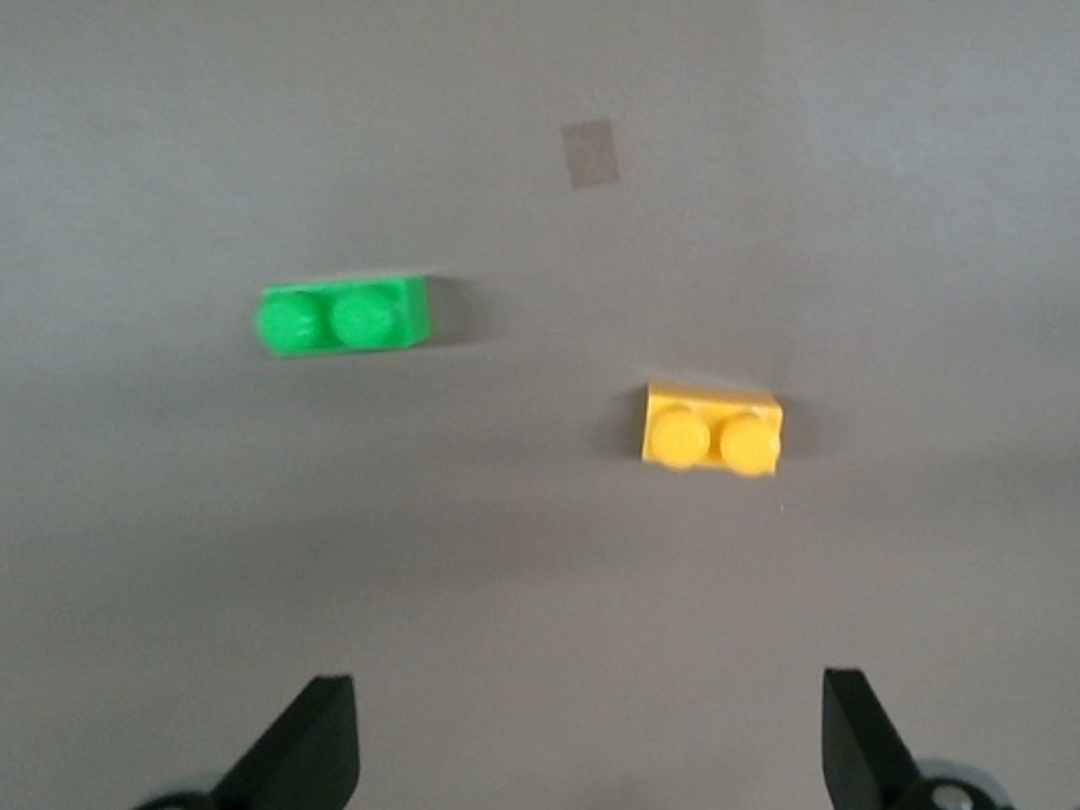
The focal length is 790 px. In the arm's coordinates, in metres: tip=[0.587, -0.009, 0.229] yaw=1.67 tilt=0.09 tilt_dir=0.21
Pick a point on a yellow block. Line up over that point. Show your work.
Yellow block: pixel (712, 430)
Going straight down, the gripper lands at: (617, 427)
Offset right in the picture ~ 0.045 m
Offset up in the picture ~ 0.007 m
Picture right, in the arm's axes = (cos(yaw), sin(yaw)) = (cos(1.67), sin(1.67)) = (-0.099, 0.995)
Picture up, in the arm's axes = (-sin(yaw), cos(yaw)) = (-0.995, -0.099)
Move = offset right * picture right + offset up * picture up = 0.045 * (-0.099, 0.995) + 0.007 * (-0.995, -0.099) = (-0.011, 0.044) m
Target = tip + move = (0.587, -0.009) + (-0.011, 0.044) = (0.576, 0.035) m
Distance to move = sqrt((-0.011)**2 + 0.044**2) = 0.045 m
Lined up before moving (within 0.02 m)? 0.045 >= 0.02, so no
